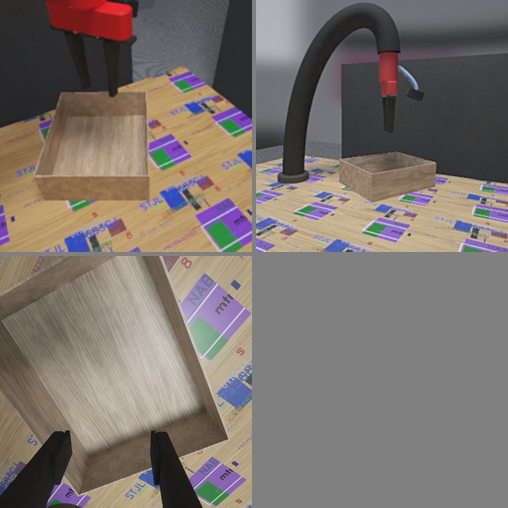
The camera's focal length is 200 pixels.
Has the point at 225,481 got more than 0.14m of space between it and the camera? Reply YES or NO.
YES
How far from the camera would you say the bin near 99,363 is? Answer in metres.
0.246
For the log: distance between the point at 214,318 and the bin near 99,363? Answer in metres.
0.143
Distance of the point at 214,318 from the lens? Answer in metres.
0.228
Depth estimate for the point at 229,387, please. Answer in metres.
0.254
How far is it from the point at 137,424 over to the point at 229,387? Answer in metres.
0.127
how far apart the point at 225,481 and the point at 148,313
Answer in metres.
0.271
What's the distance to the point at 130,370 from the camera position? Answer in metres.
0.248
